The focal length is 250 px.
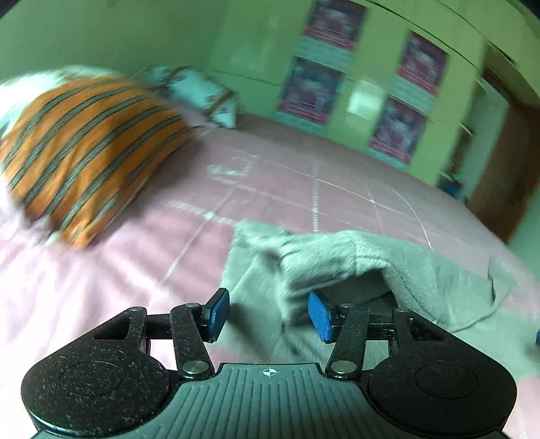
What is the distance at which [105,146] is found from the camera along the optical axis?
0.206 meters

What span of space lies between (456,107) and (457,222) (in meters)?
1.465

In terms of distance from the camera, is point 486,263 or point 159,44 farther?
point 159,44

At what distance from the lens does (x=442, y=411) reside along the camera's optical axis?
3.7 centimetres

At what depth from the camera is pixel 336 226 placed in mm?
391

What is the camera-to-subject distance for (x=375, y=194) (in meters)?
0.603

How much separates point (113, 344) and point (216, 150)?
498 millimetres

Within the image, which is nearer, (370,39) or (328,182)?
(328,182)

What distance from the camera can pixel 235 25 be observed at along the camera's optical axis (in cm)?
130.1

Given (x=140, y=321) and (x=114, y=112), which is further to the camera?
(x=114, y=112)

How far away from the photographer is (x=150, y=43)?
71.0 cm

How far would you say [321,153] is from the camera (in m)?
0.815

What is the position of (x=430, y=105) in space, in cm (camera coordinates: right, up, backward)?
(123.9, 99.7, -147.7)

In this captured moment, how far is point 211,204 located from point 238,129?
0.505 meters

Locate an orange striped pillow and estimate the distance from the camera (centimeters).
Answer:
(88, 142), 18.7 centimeters

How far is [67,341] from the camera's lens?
0.114m

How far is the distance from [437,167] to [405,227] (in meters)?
1.757

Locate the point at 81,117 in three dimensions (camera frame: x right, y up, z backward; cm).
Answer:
(-19.0, 11.8, -18.1)

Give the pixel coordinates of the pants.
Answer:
[354,257]
